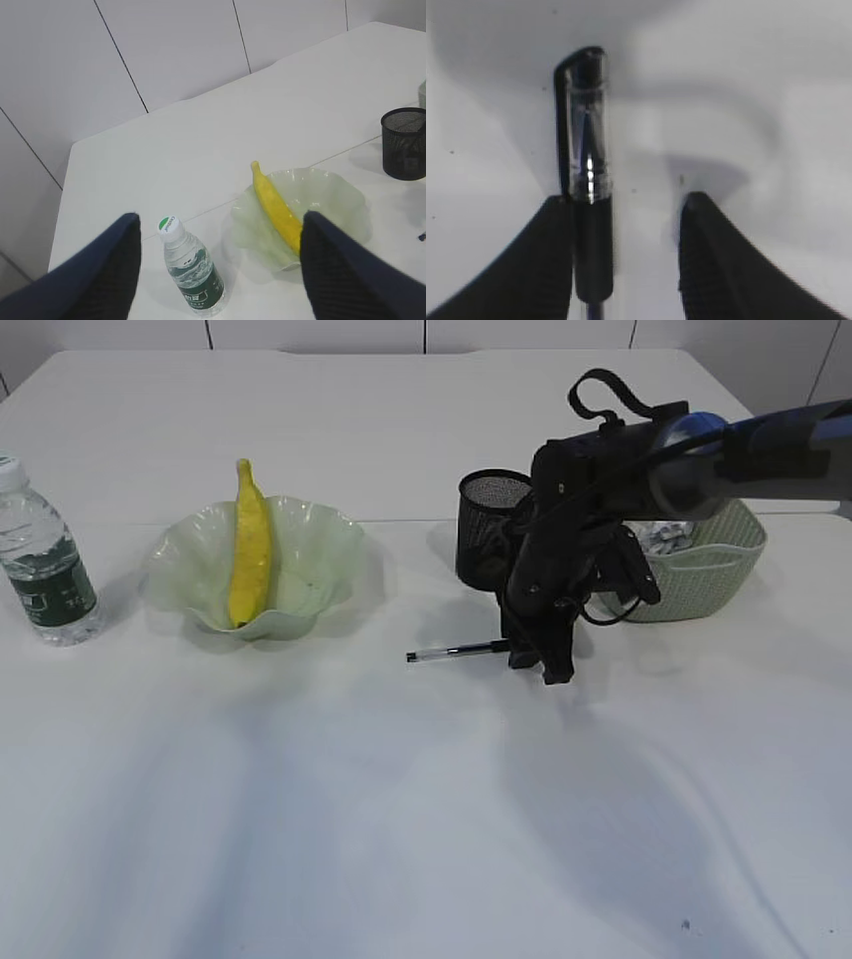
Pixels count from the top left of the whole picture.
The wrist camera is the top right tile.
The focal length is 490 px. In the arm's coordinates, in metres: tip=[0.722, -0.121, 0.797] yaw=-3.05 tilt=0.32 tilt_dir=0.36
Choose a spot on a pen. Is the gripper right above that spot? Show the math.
Pen: pixel (586, 186)
Going straight down, the gripper lands at: (623, 208)
Gap right in the image ≈ -0.006 m
Gap up in the image ≈ 0.012 m
Image right, in the arm's axes = (cos(yaw), sin(yaw)) = (cos(-3.05), sin(-3.05)) = (-0.996, -0.091)
Image up, in the arm's axes = (-sin(yaw), cos(yaw)) = (0.091, -0.996)
Move = gap right × image right + gap up × image up = -0.006 × (-0.996, -0.091) + 0.012 × (0.091, -0.996) = (0.007, -0.011) m
Goal = tip + move = (0.722, -0.121) + (0.007, -0.011) = (0.729, -0.132) m
Length of the move = √(0.007² + (-0.011)²) = 0.013 m
Lined up (within 0.02 m)? 0.013 < 0.02, so yes
